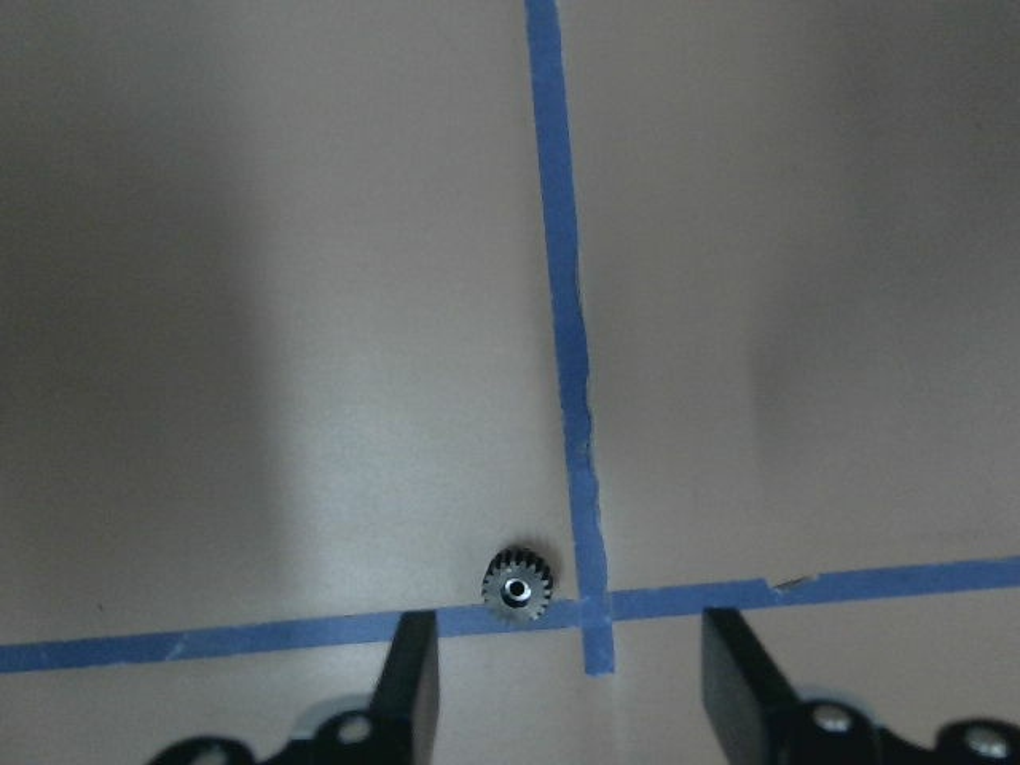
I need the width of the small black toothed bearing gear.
2.2 cm.
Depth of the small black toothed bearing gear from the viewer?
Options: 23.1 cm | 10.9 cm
23.1 cm
